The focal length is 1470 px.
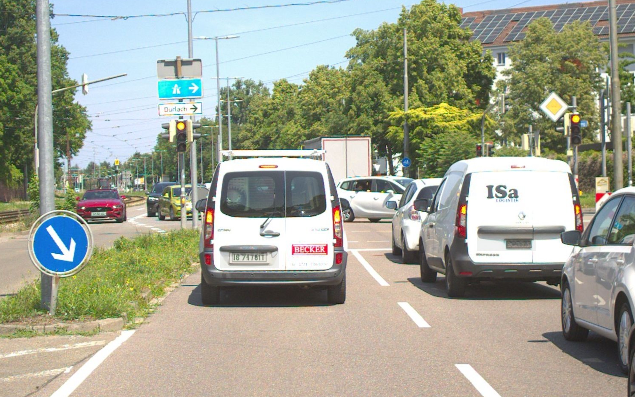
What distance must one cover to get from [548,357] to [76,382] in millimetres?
4123

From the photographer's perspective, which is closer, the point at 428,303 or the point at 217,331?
the point at 217,331

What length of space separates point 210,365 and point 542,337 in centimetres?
372

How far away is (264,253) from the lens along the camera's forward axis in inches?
676

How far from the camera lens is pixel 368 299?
18452 mm

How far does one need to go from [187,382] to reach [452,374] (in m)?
2.05

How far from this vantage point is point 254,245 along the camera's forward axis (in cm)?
1709

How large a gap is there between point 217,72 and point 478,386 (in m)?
28.9

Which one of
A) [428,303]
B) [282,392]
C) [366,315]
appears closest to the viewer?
[282,392]

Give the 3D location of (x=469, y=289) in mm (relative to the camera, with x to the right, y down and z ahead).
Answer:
(1926, 1142, 18557)

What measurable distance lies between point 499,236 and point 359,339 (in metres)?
4.61

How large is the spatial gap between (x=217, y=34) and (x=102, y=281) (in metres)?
21.1

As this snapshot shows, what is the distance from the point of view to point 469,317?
1598 cm

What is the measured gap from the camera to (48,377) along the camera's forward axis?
11.4 metres

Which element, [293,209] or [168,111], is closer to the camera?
[293,209]

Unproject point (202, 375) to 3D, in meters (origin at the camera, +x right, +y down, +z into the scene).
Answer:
(-0.89, 1.36, 11.34)

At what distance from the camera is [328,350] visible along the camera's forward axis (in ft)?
42.7

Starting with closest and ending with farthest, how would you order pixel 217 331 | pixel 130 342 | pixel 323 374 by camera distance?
pixel 323 374 → pixel 130 342 → pixel 217 331

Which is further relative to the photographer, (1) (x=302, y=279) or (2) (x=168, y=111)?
(2) (x=168, y=111)

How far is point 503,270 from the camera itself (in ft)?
59.2

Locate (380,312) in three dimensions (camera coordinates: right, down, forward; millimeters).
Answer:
(707, 1281, 16507)

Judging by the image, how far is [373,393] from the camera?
34.3 ft

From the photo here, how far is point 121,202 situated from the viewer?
196 ft
